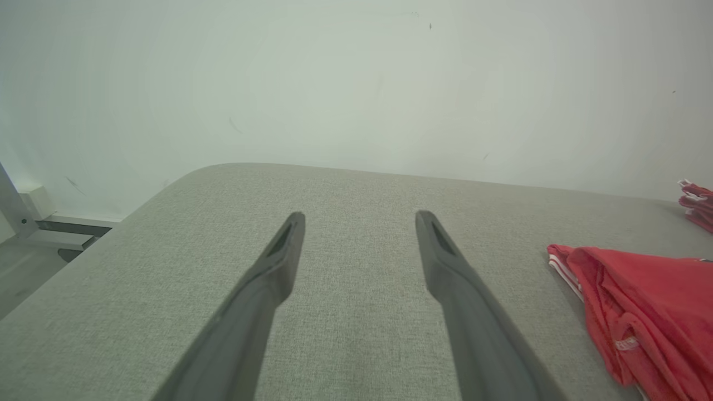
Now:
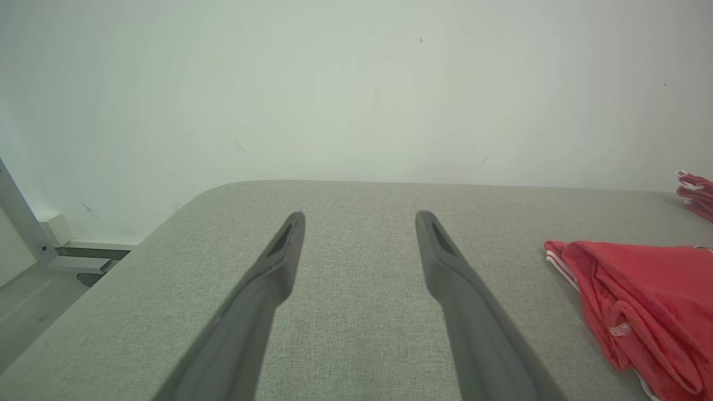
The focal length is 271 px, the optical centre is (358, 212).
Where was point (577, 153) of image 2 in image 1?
[581, 156]
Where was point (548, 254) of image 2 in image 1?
[551, 258]
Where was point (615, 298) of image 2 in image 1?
[622, 310]
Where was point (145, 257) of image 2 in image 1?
[124, 237]
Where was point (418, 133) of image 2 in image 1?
[420, 124]
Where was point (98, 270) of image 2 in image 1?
[79, 247]
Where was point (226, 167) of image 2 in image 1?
[218, 147]
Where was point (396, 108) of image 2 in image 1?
[400, 96]
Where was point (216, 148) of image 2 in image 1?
[208, 126]
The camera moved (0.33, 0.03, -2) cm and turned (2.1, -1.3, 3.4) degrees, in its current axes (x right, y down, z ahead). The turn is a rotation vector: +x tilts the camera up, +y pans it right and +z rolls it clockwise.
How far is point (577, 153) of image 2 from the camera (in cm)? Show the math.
In image 1: (581, 156)
Lens distortion: small
Corrected for the turn = (581, 156) rotated by (-2.1, 1.3, -3.4) degrees = (586, 152)
Disparity in x = 586 - 577 = 9 px, too small to triangulate
Estimated depth ≈ 64.2 cm
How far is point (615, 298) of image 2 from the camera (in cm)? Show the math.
In image 1: (622, 310)
Lens distortion: too large to triangulate
Estimated depth ≈ 22.3 cm
